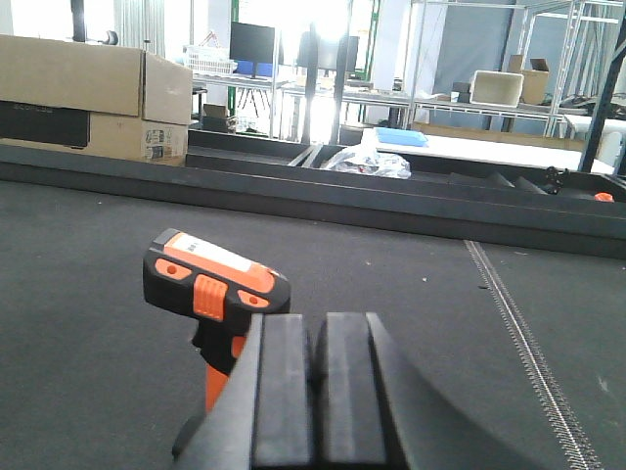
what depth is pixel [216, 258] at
33.9 cm
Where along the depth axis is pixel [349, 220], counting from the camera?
96.8 cm
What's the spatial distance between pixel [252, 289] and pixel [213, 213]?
66.1 cm
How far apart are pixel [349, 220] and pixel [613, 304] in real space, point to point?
46.0 cm
